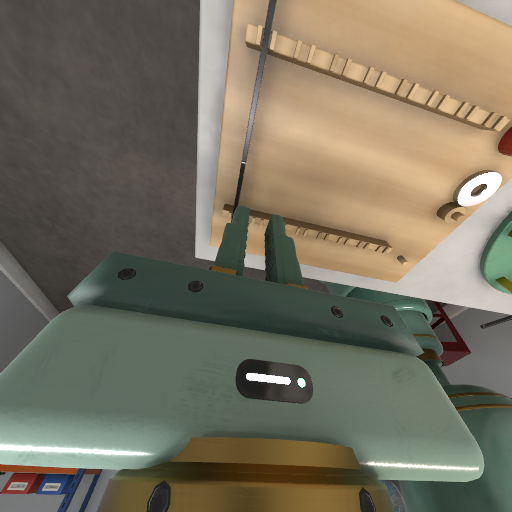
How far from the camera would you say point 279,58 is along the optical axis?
0.425 ft

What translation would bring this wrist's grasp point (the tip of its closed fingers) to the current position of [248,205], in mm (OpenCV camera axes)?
(-10, -27, 52)

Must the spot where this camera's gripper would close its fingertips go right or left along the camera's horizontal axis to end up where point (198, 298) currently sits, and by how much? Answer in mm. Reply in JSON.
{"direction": "left", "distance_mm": 19}

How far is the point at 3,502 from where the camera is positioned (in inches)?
50.90

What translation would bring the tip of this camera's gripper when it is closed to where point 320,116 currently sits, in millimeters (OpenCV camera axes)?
(52, -86, 1)

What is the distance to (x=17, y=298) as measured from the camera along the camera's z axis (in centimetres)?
146.7

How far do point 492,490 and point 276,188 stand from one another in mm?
576

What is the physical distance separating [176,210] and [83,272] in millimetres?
1051

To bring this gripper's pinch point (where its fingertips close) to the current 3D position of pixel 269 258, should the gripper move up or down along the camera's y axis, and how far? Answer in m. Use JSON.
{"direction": "down", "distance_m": 0.030}

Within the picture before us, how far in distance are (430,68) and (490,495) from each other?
0.590 meters

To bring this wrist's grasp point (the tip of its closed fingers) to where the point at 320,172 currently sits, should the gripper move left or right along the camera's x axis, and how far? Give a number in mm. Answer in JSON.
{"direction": "right", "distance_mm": 61}

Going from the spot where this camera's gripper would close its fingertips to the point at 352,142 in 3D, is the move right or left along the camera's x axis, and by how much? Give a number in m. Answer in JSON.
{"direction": "right", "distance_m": 0.084}

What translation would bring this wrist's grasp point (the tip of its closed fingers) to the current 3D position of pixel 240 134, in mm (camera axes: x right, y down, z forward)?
(-15, -77, 10)

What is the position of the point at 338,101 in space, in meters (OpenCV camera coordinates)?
(0.065, -0.121, 0.145)

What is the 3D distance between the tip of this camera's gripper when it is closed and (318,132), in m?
0.094

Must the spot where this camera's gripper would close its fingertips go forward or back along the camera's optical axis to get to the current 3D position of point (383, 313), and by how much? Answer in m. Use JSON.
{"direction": "back", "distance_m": 0.078}

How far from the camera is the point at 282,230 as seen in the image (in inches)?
5.05

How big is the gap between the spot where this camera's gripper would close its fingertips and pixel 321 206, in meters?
0.091

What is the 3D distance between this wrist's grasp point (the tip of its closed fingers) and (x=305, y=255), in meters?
0.119

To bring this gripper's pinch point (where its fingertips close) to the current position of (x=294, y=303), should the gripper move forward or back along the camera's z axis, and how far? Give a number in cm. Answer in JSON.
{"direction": "back", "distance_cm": 8.6}
